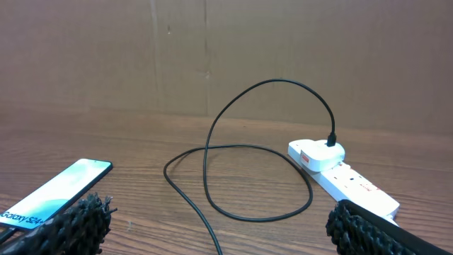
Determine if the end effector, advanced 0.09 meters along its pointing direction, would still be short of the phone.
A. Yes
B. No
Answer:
A
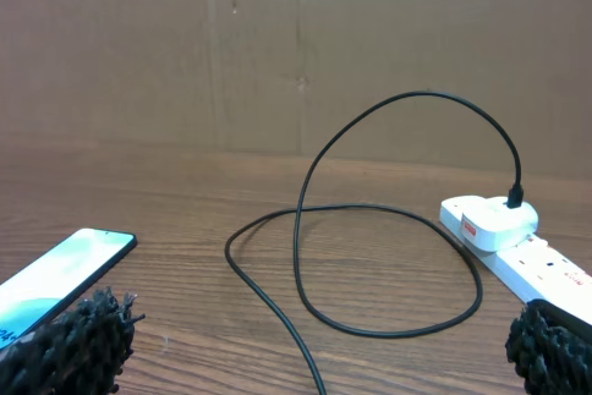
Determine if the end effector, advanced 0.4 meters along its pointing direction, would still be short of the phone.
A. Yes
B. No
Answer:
B
